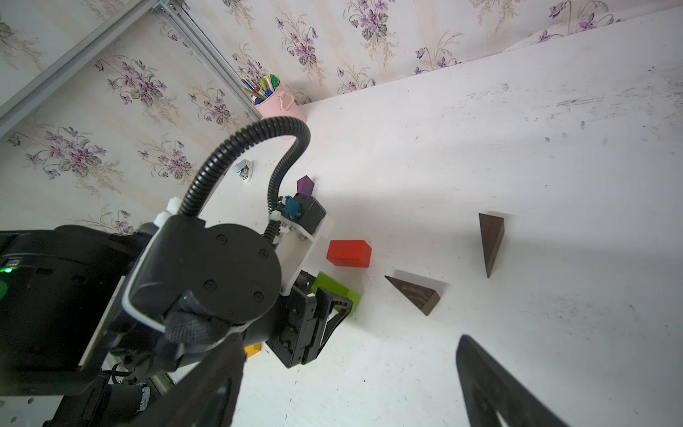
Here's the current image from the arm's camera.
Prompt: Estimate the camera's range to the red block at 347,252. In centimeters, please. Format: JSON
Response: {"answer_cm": 34.7}

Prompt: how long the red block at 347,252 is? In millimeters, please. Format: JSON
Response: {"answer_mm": 64}

